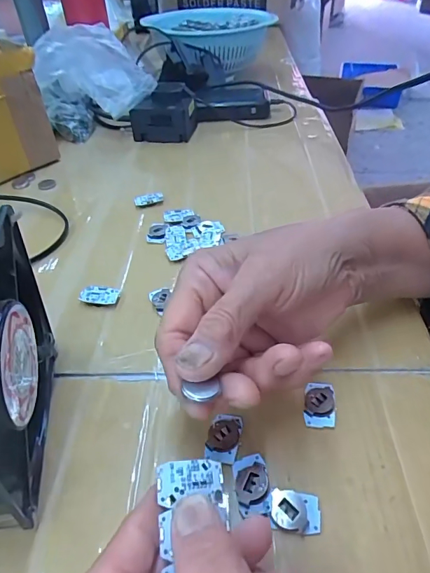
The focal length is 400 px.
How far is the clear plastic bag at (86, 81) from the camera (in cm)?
53.5
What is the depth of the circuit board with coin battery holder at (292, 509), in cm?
20.1
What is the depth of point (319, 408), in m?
0.237
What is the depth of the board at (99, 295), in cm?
31.8
